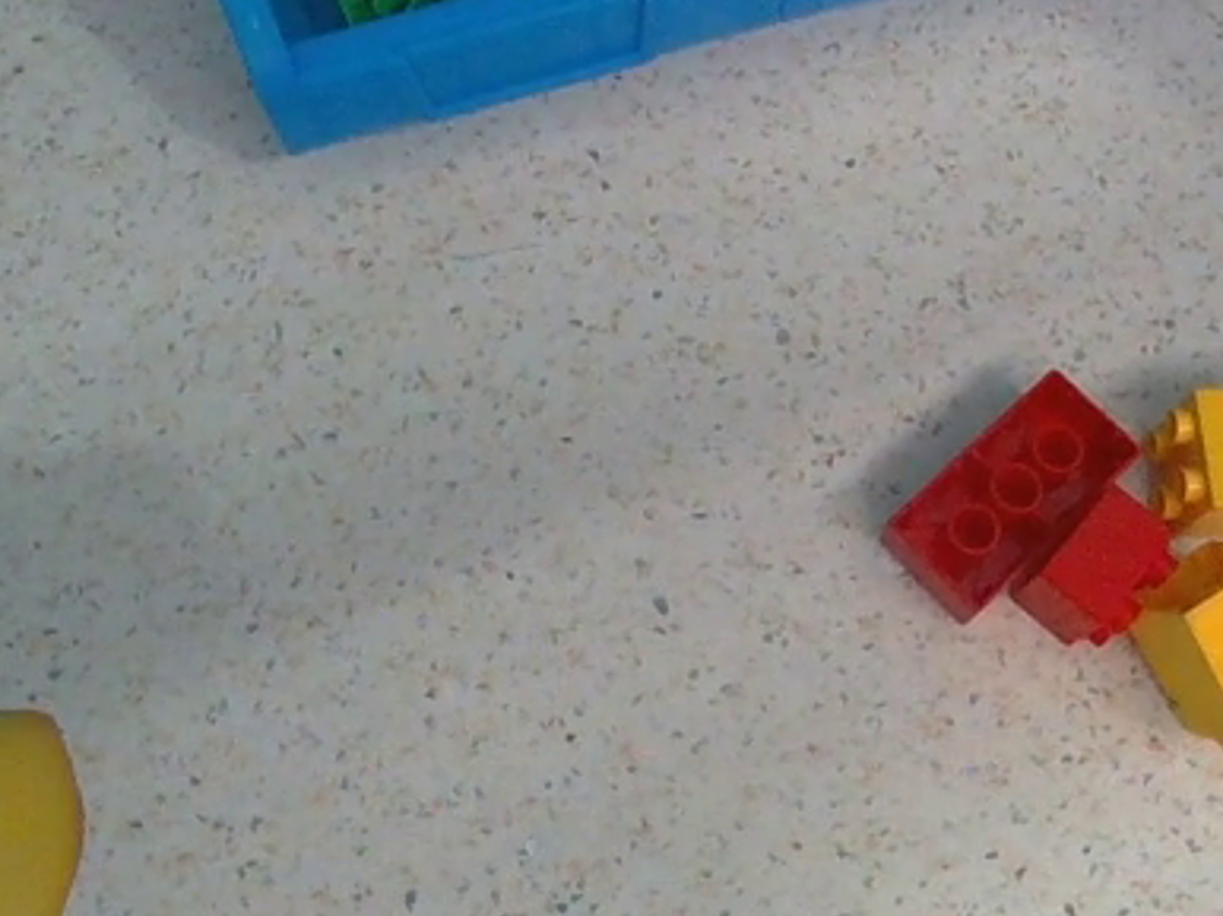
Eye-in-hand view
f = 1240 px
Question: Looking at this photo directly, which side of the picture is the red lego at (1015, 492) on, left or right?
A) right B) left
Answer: A)

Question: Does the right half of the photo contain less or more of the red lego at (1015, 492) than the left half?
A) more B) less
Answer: A)

